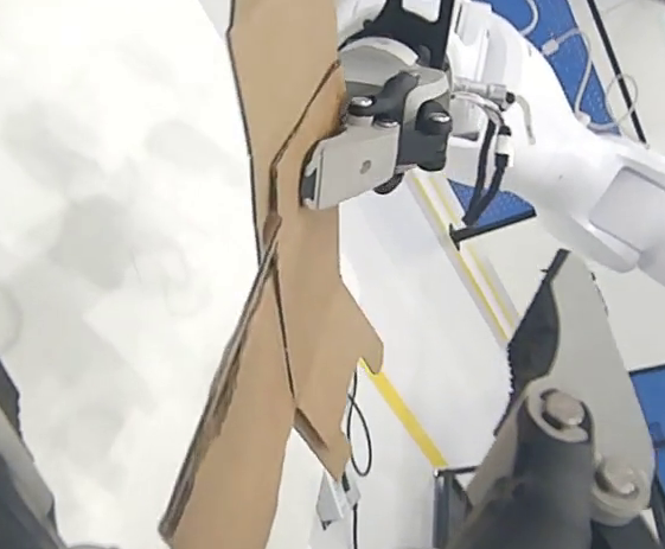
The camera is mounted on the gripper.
How far does the camera sit from the spot at pixel x=360, y=439 in millimeters? Tell me briefly. Answer: 1964 mm.
Distance of the spot at pixel x=423, y=104 from the lens in millimeters? Tell me briefly. Answer: Close to 227 mm.
Is the spot at pixel x=474, y=265 farther from the camera than the carton at pixel x=280, y=43, or is it the other way around? Tell me briefly. Answer: The spot at pixel x=474, y=265, by depth.
600 mm: is the spot at pixel x=16, y=106 farther than that from the camera? Reply YES or NO. Answer: NO
